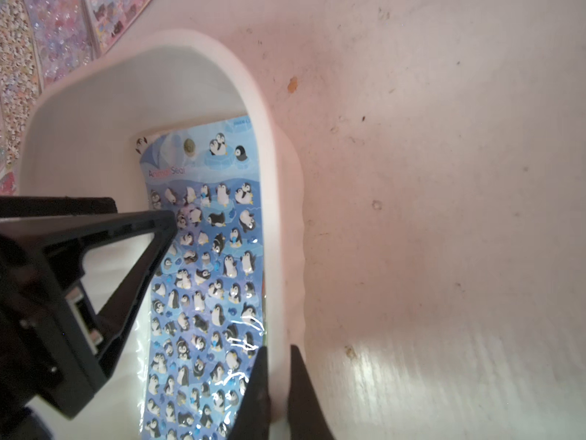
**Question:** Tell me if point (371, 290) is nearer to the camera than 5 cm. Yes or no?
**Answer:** no

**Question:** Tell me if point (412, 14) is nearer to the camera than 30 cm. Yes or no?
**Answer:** yes

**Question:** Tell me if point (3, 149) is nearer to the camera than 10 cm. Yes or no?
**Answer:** no

